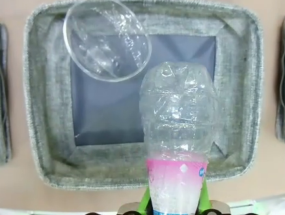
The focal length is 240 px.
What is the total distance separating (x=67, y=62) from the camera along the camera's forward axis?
1.040ft

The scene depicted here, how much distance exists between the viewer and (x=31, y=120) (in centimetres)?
25.5

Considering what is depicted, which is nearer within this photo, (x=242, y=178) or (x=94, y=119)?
(x=94, y=119)

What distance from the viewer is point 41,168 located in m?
0.268

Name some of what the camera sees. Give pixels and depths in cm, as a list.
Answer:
- bottle [176,131]: 11.0 cm

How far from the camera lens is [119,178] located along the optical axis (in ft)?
0.985

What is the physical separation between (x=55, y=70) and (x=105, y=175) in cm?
16.1

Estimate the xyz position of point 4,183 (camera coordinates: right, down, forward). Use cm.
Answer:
(-24.3, 12.6, 34.9)

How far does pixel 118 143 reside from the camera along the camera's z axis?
1.134ft

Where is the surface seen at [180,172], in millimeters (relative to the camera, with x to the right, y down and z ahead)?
(18, 30, 108)

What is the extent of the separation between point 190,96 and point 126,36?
8.96 inches

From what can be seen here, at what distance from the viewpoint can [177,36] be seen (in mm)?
323

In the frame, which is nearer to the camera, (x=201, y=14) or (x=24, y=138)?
(x=201, y=14)

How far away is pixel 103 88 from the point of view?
13.02 inches

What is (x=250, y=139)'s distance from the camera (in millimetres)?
291

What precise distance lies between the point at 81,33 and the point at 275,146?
0.367m

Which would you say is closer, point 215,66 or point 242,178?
point 215,66

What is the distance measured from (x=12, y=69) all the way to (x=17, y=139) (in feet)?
0.356
